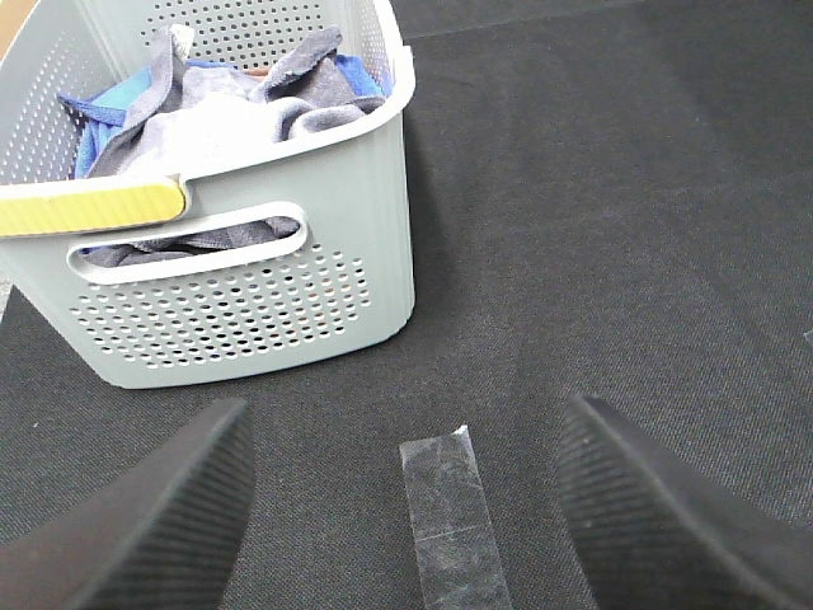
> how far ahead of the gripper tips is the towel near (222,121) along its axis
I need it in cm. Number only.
34.0
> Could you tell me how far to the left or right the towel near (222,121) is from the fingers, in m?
left: 0.119
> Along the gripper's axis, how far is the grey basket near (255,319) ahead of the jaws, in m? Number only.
0.244
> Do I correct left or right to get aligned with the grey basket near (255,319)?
left
